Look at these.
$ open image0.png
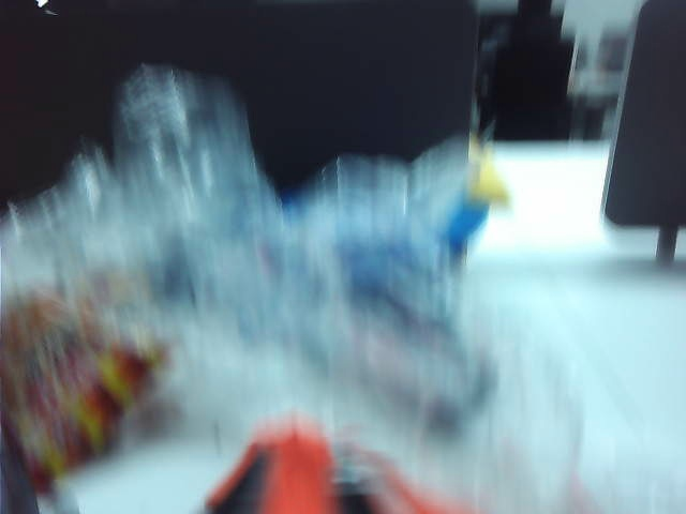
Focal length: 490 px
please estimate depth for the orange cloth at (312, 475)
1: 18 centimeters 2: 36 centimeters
2
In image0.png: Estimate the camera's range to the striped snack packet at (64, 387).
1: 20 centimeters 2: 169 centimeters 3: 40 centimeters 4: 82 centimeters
3
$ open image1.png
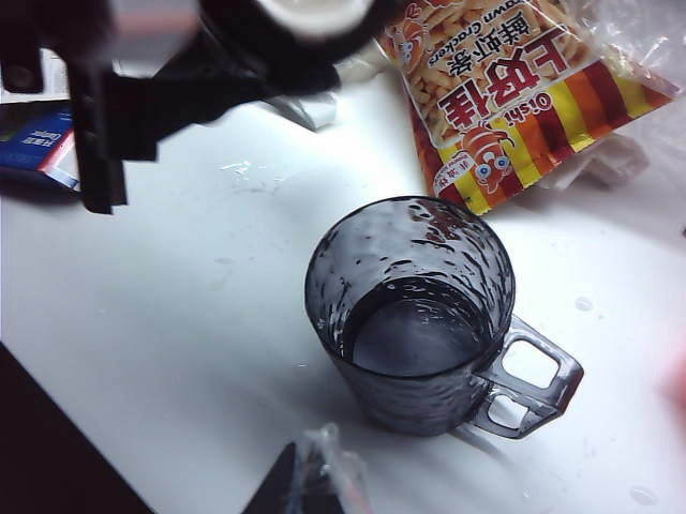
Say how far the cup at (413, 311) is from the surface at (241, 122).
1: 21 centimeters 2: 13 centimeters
1
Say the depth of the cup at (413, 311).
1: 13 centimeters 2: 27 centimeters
2
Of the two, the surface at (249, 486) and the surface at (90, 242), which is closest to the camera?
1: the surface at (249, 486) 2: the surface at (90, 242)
1
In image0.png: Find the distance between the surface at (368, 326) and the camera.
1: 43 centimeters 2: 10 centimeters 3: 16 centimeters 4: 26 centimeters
1
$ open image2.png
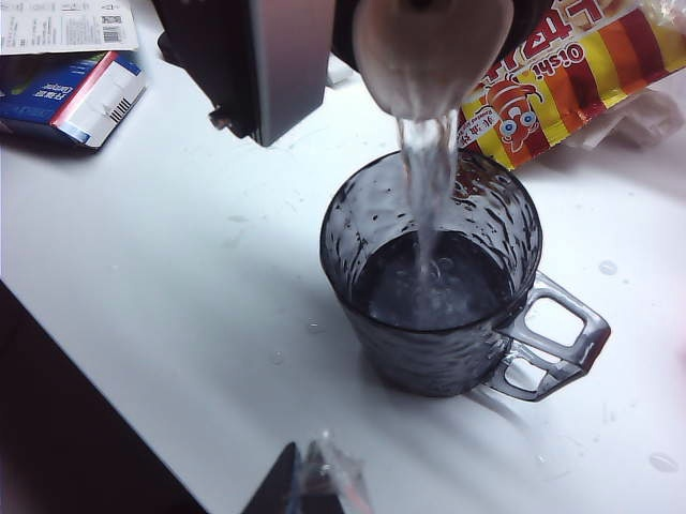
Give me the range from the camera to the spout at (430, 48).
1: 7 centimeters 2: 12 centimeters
2
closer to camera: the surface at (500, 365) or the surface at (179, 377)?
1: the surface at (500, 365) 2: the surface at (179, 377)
1
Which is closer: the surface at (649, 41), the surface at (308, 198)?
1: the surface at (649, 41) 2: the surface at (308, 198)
1
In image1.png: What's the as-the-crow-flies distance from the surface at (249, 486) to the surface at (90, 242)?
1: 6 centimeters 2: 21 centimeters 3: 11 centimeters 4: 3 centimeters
2
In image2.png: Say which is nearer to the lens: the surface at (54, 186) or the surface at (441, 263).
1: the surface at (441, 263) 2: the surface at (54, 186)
1
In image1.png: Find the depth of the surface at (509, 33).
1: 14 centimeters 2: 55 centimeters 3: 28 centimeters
3
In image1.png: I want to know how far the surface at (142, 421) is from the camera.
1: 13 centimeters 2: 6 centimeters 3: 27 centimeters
3
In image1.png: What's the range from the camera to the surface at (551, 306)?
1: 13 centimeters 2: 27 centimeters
2
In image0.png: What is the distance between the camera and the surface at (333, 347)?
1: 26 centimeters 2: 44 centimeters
2
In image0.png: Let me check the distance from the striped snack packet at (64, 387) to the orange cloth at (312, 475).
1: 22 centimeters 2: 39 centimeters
1
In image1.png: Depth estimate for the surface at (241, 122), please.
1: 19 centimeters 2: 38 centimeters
2
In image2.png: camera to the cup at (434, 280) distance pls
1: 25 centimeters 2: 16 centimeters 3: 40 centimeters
1
